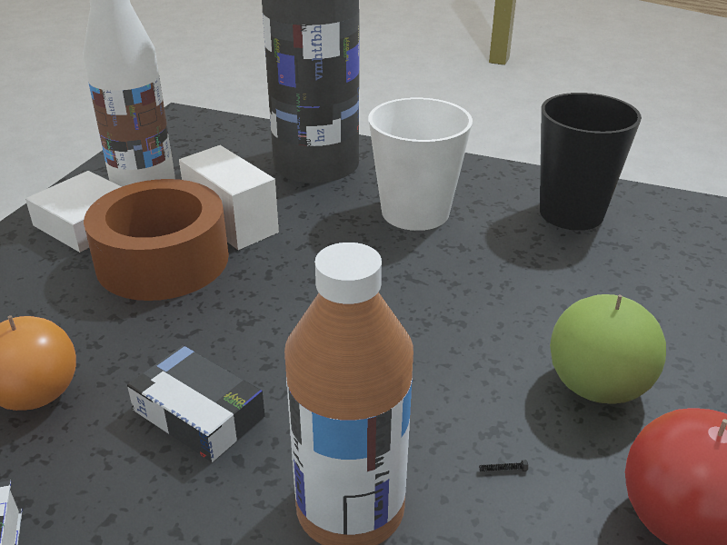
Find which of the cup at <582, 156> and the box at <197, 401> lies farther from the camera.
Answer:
the cup
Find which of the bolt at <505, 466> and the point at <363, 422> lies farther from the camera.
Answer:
the bolt at <505, 466>
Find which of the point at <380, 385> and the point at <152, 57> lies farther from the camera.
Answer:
the point at <152, 57>
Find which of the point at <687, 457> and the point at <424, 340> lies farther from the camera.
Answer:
the point at <424, 340>
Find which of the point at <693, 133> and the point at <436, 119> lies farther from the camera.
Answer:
the point at <693, 133>
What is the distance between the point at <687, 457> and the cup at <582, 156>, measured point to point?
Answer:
0.311 m
